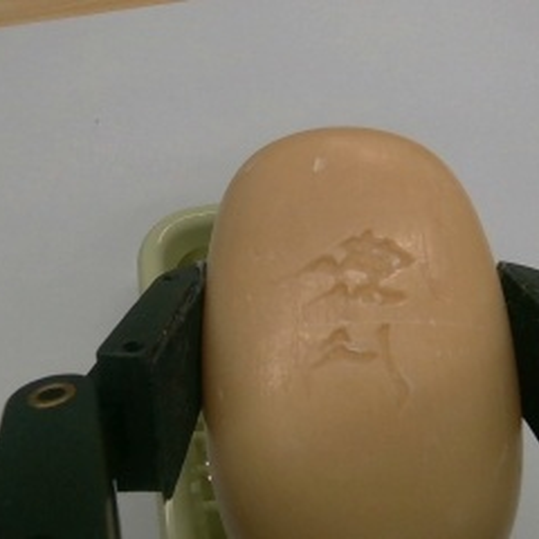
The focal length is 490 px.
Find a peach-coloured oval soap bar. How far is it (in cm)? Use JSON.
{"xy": [362, 394], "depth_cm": 7.3}
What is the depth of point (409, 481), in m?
0.071
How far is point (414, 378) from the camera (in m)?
0.074
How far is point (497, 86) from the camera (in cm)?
25.3
